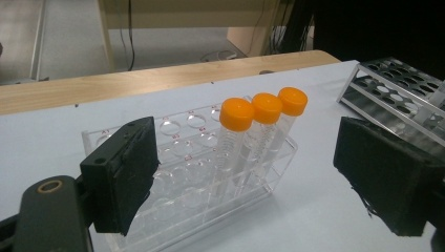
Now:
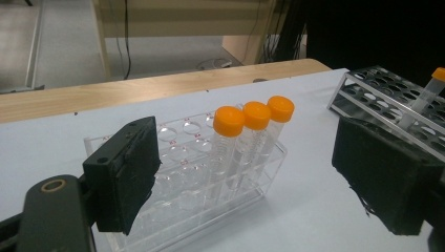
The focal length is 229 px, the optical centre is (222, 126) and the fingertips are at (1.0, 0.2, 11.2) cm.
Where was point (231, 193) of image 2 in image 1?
[237, 190]
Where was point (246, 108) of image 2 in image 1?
[255, 100]
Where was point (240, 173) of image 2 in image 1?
[248, 170]
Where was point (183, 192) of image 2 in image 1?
[186, 189]
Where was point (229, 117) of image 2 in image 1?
[237, 109]
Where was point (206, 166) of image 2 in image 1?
[211, 162]
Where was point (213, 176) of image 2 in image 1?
[219, 173]
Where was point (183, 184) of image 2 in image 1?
[186, 181]
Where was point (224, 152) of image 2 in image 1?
[230, 148]
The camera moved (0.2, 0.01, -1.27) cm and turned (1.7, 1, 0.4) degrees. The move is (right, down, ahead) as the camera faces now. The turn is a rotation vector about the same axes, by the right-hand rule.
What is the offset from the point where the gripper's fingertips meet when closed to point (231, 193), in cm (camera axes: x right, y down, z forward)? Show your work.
Match in image 1: (237, 190)
Lens distortion: small
Without the rotation = (237, 190) rotated by (-1.7, -1, -0.4) degrees = (234, 197)
Parallax in y = 197 − 193 = 4 px, too small to triangulate
Depth ≈ 20.7 cm
Right of the camera = (x − centre x) × depth / focal length = (231 − 222) × 20.7 / 229 = 0.8 cm
Down from the camera = (y − centre y) × depth / focal length = (193 − 126) × 20.7 / 229 = 6.1 cm
Offset = (right, down, depth) − fingertips = (0.8, 6.1, 20.7) − (1.0, 0.2, 11.2) = (-0.2, 5.9, 9.5) cm
Between the fingers? no
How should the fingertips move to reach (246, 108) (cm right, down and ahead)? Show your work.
Match in image 1: (255, 100)
Lens distortion: small
Without the rotation = (255, 100) rotated by (-1.7, -1, -0.4) degrees = (251, 107)
Parallax in x = 251 − 246 = 5 px, too small to triangulate
Depth ≈ 16.2 cm
Right of the camera = (x − centre x) × depth / focal length = (246 − 222) × 16.2 / 229 = 1.7 cm
Down from the camera = (y − centre y) × depth / focal length = (108 − 126) × 16.2 / 229 = -1.3 cm
Offset = (right, down, depth) − fingertips = (1.7, -1.3, 16.2) − (1.0, 0.2, 11.2) = (0.7, -1.5, 5.0) cm
Between the fingers? no
